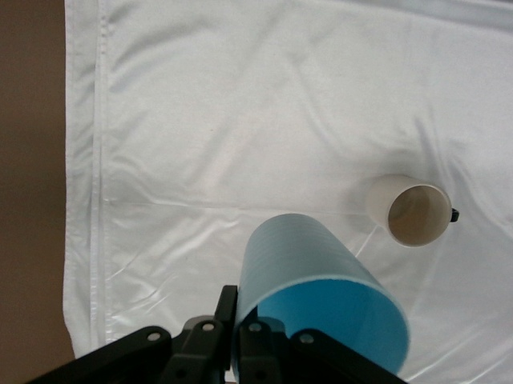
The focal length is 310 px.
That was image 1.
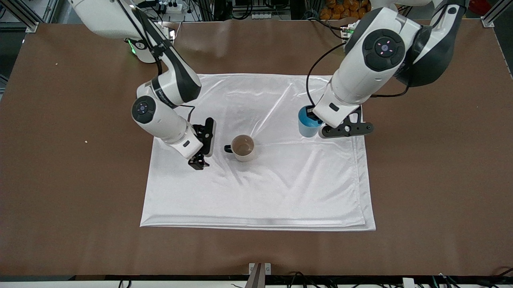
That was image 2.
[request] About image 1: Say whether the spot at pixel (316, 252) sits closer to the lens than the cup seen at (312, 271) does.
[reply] Nope.
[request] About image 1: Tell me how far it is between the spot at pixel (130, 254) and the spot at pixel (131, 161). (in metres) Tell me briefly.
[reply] approx 0.154 m
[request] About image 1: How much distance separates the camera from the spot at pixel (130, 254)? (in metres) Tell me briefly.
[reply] That's 0.504 m.
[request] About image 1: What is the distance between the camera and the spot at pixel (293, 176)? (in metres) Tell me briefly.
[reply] Roughly 0.486 m from the viewpoint.
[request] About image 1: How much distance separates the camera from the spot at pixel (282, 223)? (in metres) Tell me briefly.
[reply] Roughly 0.191 m from the viewpoint.
